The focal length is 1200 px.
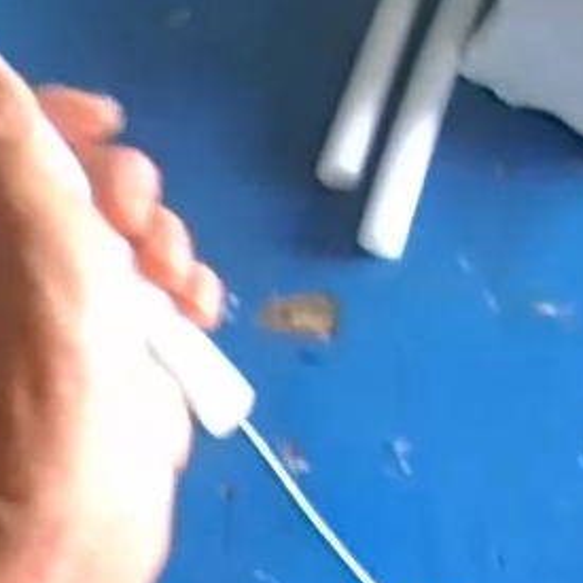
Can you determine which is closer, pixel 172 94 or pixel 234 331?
pixel 234 331

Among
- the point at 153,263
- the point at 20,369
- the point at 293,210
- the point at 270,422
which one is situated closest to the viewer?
the point at 20,369

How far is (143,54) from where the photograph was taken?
0.510 m

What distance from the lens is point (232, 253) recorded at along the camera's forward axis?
0.461 meters

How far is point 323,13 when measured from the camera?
526mm

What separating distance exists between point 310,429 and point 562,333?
103 millimetres

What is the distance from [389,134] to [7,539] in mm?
272

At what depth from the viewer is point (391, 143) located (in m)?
0.482

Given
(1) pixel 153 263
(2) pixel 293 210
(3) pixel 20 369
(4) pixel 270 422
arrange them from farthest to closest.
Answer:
(2) pixel 293 210, (4) pixel 270 422, (1) pixel 153 263, (3) pixel 20 369

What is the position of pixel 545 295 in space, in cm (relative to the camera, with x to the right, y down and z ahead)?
(9.7, 0.1, 46.3)

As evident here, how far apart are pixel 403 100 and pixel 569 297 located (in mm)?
105

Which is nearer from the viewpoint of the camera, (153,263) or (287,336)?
(153,263)

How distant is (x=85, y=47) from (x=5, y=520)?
0.291 m

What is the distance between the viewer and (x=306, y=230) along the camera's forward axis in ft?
1.534

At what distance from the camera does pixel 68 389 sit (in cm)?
26.6

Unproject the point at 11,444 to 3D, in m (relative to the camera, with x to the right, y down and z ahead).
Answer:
(-0.061, 0.033, 0.261)

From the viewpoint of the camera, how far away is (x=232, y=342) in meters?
0.440

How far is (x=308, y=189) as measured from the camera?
1.561 feet

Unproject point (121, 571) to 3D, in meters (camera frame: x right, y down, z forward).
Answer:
(-0.039, 0.064, 0.281)

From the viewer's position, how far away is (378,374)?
440 mm

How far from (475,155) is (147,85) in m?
0.139

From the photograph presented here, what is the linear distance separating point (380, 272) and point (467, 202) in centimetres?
4.9

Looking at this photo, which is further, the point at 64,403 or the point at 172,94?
the point at 172,94
